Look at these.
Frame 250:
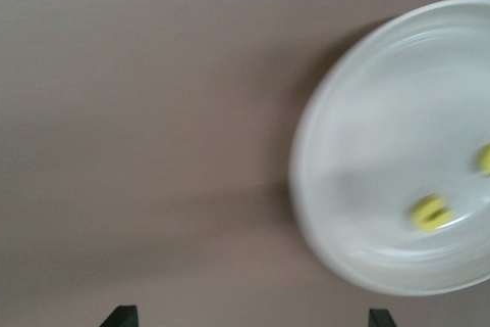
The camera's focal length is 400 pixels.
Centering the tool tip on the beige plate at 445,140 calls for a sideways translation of five inches right.
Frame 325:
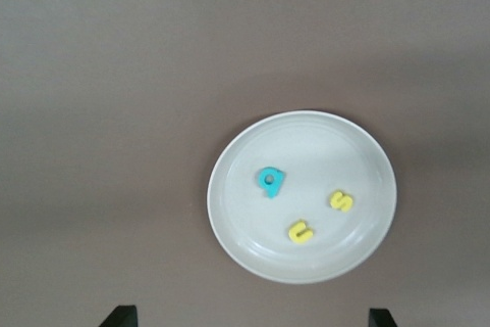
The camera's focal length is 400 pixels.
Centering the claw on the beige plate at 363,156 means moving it four inches right and two inches up.
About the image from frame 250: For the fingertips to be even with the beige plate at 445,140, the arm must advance four inches.
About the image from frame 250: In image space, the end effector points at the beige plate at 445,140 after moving up.
